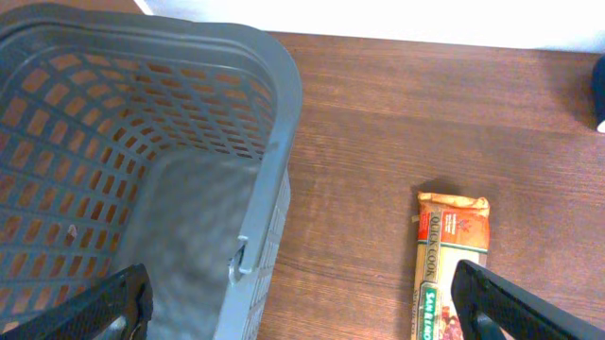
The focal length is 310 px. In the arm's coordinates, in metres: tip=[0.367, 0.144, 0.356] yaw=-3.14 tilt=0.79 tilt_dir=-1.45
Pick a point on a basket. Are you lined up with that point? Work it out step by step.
Basket: pixel (149, 100)
Spot straight below the gripper: (333, 276)
Error right in the image ≈ -0.206 m
Error up in the image ≈ 0.193 m
Image right, in the arm's axes = (cos(yaw), sin(yaw)) = (cos(-3.14), sin(-3.14)) = (-1.000, -0.002)
Image up, in the arm's axes = (-sin(yaw), cos(yaw)) = (0.002, -1.000)
Move = error right * image right + error up * image up = -0.206 * (-1.000, -0.002) + 0.193 * (0.002, -1.000) = (0.206, -0.193) m
New position = tip + move = (0.367, 0.144) + (0.206, -0.193) = (0.573, -0.049) m
Length of the move = sqrt(0.206^2 + (-0.193)^2) = 0.282 m
Lined up (within 0.02 m)? 0.282 >= 0.02, so no
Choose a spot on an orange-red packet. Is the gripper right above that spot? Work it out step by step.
Orange-red packet: pixel (455, 225)
Spot straight below the gripper: (333, 276)
Error right in the image ≈ 0.162 m
Error up in the image ≈ 0.065 m
Image right, in the arm's axes = (cos(yaw), sin(yaw)) = (cos(-3.14), sin(-3.14)) = (-1.000, -0.002)
Image up, in the arm's axes = (-sin(yaw), cos(yaw)) = (0.002, -1.000)
Move = error right * image right + error up * image up = 0.162 * (-1.000, -0.002) + 0.065 * (0.002, -1.000) = (-0.162, -0.065) m
New position = tip + move = (0.367, 0.144) + (-0.162, -0.065) = (0.205, 0.079) m
Length of the move = sqrt((-0.162)^2 + (-0.065)^2) = 0.175 m
Lined up (within 0.02 m)? 0.175 >= 0.02, so no
